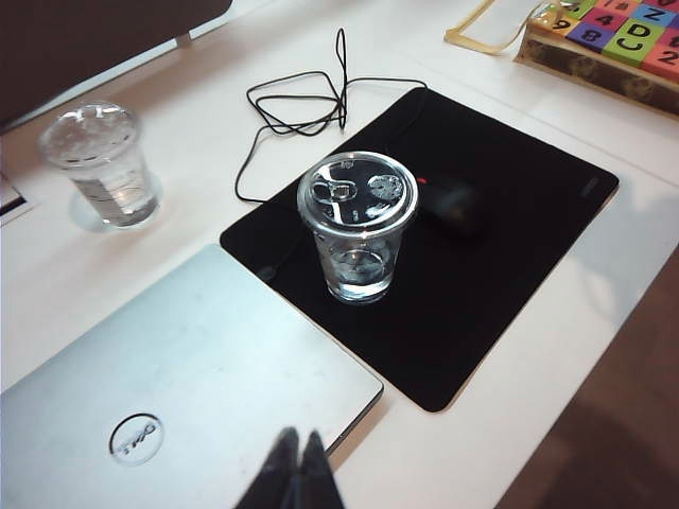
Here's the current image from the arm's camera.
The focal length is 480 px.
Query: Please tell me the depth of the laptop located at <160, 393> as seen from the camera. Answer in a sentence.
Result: I'd say 0.392m.
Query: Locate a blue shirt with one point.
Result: I'd need a view that shows the blue shirt, and this one doesn't.
